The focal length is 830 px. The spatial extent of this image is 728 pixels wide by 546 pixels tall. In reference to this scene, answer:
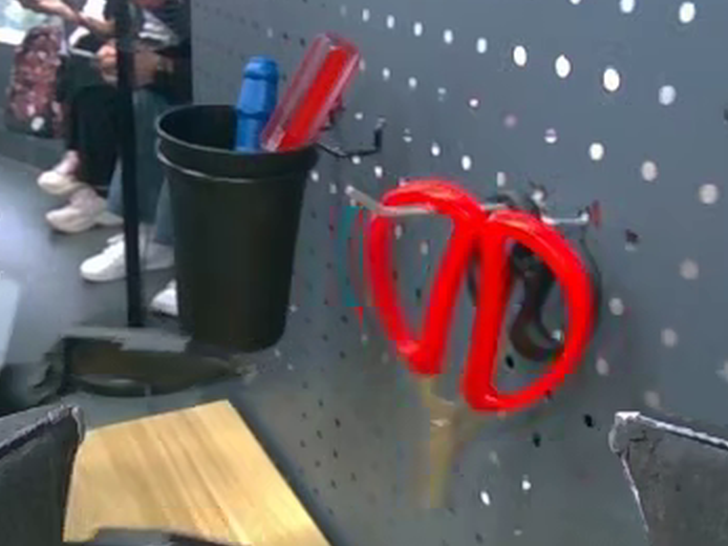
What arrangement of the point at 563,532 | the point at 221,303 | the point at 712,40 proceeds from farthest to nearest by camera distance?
the point at 221,303, the point at 563,532, the point at 712,40

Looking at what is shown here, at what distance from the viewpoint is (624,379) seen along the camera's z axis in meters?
0.296

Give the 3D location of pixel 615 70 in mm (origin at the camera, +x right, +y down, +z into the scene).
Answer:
(82, -66, 286)

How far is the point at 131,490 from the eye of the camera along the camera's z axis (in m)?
0.531

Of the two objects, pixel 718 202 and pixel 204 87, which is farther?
pixel 204 87

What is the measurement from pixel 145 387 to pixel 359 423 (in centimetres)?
19.0

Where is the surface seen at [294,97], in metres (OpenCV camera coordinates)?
(-0.032, -0.080, 0.386)

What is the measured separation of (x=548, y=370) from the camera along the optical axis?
1.049 feet

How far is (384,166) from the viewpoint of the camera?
0.427 m

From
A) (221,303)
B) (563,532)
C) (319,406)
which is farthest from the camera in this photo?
(319,406)

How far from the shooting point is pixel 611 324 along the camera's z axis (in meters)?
0.299

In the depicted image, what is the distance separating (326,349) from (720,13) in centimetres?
33.6

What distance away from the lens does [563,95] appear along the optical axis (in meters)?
0.308

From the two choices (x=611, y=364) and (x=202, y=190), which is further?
(x=202, y=190)

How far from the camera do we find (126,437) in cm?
58.6

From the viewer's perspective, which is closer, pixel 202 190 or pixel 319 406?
pixel 202 190

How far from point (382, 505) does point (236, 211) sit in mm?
210

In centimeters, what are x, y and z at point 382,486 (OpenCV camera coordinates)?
(1.1, 12.8, 49.0)

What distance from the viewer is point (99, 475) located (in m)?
0.543

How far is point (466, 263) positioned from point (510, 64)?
80mm

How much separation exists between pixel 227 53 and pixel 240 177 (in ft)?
0.865

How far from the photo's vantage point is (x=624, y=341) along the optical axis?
0.295 meters

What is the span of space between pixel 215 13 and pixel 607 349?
0.442 metres
